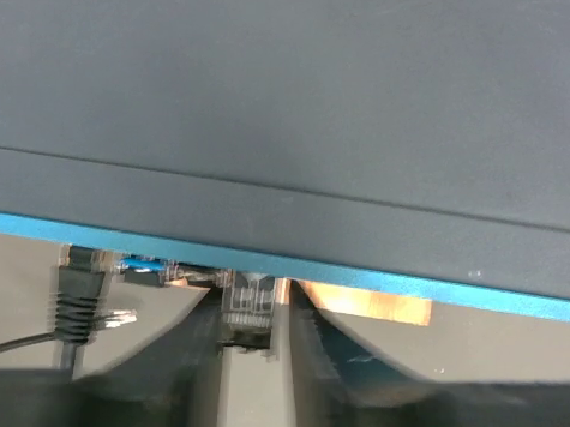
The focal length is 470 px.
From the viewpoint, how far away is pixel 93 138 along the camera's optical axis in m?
0.110

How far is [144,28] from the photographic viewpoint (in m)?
0.112

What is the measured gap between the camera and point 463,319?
41.5cm

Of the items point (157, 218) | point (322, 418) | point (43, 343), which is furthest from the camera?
point (43, 343)

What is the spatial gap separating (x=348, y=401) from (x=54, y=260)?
0.396 m

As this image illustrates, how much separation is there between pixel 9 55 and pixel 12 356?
35.8 centimetres

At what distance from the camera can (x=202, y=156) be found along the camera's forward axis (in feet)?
0.364

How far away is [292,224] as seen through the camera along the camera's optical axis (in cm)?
11.0

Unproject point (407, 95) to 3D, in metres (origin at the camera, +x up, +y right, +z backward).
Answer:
(0.028, 0.029, -0.113)

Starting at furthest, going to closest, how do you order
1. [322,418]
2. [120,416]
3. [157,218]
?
[157,218]
[322,418]
[120,416]

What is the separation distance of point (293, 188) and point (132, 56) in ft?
0.165

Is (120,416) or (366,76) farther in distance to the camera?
(366,76)

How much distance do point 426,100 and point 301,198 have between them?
37mm

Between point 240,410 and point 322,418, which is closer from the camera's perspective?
point 322,418

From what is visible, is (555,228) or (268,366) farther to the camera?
(268,366)

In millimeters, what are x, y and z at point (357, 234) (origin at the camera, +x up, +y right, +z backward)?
(-5, 17, -111)

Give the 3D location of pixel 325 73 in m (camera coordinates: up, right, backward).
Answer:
(0.033, 0.009, -0.113)

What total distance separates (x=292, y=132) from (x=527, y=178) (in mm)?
56

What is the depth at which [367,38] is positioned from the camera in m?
0.114

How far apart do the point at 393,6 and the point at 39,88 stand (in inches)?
3.44

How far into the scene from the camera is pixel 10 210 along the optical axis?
0.109 m

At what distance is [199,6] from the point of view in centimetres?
11.3

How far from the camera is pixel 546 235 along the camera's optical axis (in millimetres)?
112
